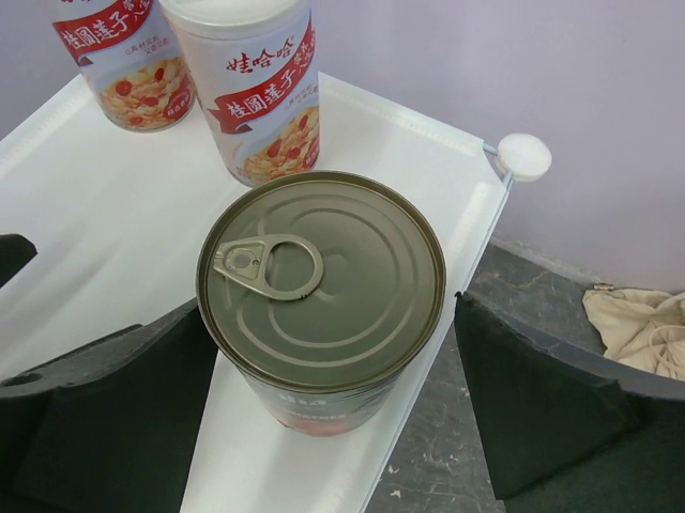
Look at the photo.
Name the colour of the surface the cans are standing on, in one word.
White
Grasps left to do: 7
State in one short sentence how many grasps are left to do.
There are 7 grasps left to do.
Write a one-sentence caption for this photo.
A robot gripper's dark fingers reach around a metal can with a pull tab, with two printed cans standing behind it.
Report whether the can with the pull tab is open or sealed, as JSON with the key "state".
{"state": "sealed"}
